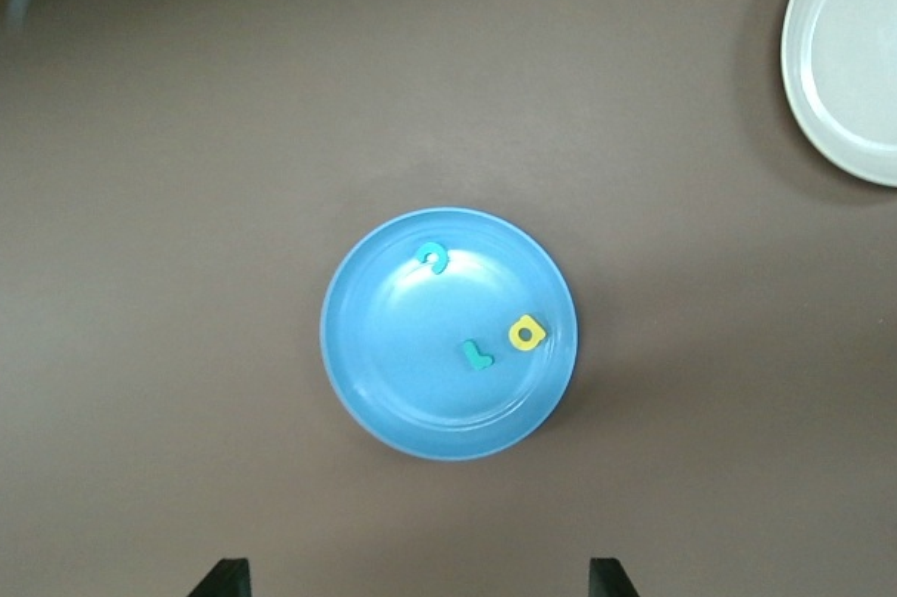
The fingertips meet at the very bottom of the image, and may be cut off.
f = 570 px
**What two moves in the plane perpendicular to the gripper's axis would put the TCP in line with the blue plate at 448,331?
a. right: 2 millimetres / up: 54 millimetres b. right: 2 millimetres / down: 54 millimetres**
a

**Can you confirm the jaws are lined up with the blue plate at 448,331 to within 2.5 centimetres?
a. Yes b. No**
b

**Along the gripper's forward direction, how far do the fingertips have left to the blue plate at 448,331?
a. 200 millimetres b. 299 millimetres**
b

